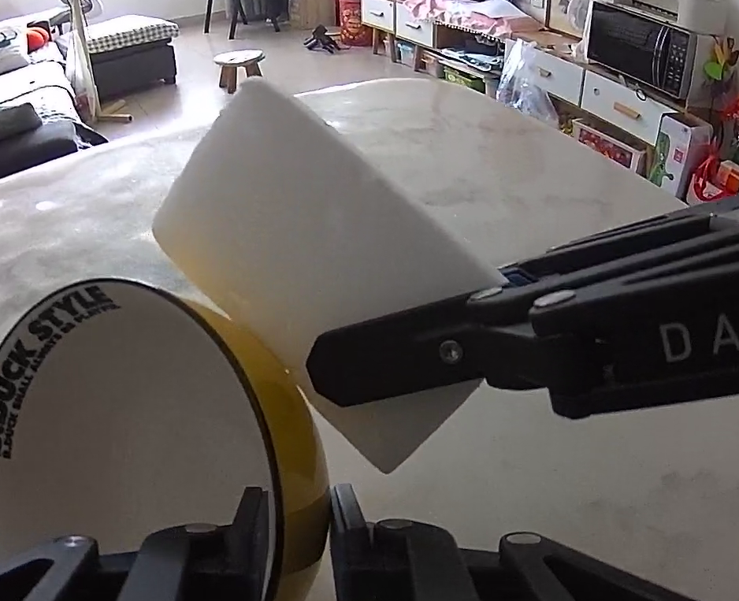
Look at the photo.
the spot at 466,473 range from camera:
0.22 m
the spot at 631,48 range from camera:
1.86 m
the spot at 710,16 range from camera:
1.64 m
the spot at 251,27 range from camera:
4.15 m
